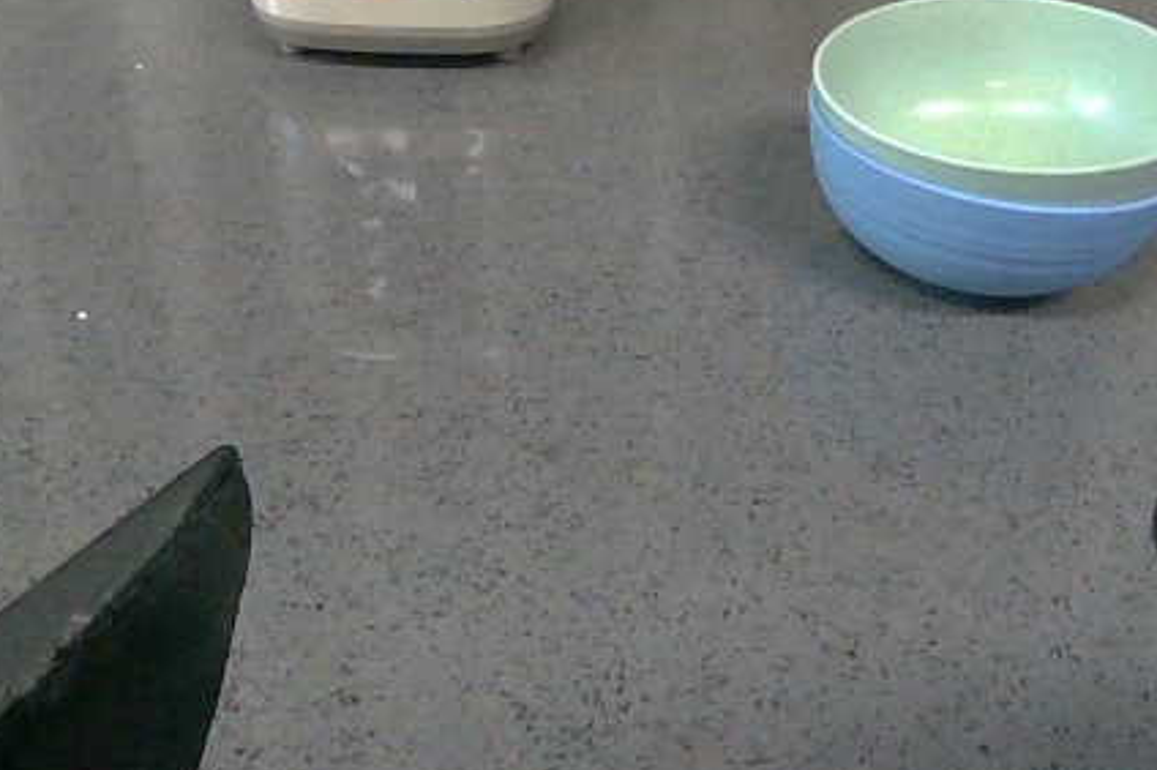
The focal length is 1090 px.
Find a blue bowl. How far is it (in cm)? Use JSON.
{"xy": [959, 241], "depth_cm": 35.4}
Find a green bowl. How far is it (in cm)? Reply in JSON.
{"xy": [994, 94], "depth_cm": 44.4}
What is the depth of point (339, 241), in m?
0.406
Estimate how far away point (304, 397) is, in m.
0.332
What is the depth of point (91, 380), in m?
0.335
